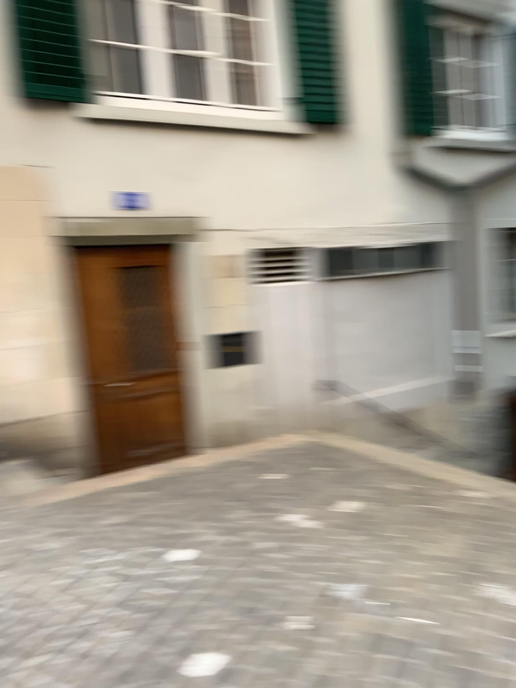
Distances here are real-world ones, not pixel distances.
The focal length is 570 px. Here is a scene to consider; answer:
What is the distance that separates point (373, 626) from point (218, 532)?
3.56ft

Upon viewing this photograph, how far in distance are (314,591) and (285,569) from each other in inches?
8.7

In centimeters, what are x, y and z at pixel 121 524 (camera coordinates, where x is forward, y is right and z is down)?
(316, -75, 103)

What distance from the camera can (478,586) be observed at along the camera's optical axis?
233 centimetres

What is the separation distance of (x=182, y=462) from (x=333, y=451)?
1.16m

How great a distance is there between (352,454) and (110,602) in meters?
2.38

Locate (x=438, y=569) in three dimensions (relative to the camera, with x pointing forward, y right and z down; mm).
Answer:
(2461, 776, 999)

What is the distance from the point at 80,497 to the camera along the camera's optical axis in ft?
12.0

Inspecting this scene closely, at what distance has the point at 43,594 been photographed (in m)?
2.47

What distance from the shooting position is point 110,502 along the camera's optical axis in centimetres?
352

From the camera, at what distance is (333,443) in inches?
187

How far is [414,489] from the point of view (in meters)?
3.47

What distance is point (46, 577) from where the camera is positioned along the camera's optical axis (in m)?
2.60

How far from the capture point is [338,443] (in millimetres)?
4727

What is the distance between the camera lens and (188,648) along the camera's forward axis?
2.06 metres

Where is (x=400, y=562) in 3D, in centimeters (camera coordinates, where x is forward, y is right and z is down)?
(254, 64, 100)
